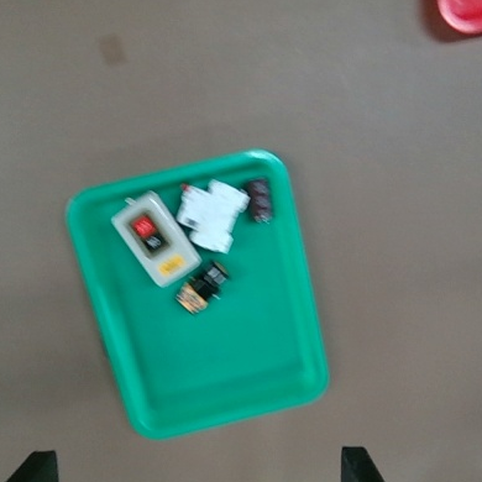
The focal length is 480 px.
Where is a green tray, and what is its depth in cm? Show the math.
Pixel: (244, 359)
Edges: (170, 170), (231, 422)
Size in pixels = sqrt((231 - 170)^2 + (422 - 170)^2) = 259 px
True size ≈ 32.9 cm
Distance = focal length * true size / size in pixels = 480 * 32.9 / 259 = 61.0 cm
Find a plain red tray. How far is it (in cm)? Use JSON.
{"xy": [477, 3], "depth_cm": 55.8}
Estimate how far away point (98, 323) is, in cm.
61.3
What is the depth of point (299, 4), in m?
0.54
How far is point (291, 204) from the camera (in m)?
0.57
